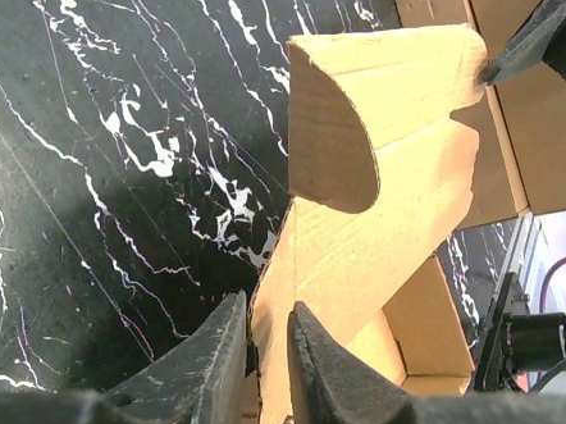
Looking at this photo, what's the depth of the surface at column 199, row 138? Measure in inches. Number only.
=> 10.4
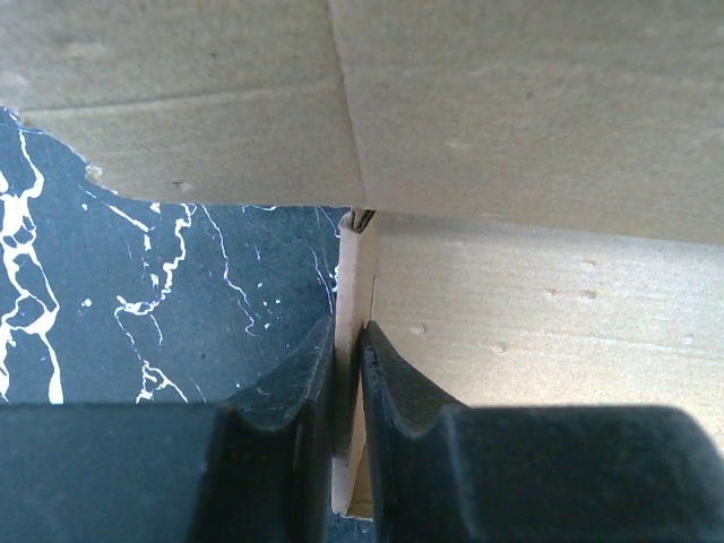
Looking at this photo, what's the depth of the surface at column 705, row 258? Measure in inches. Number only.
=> 5.4
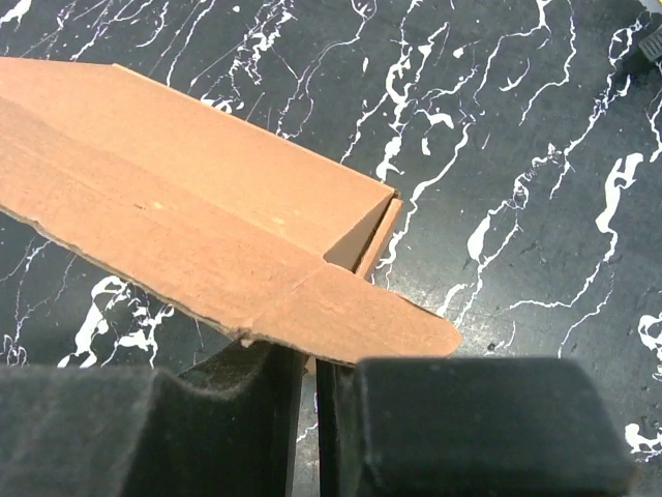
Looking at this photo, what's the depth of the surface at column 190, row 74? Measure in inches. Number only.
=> 10.8
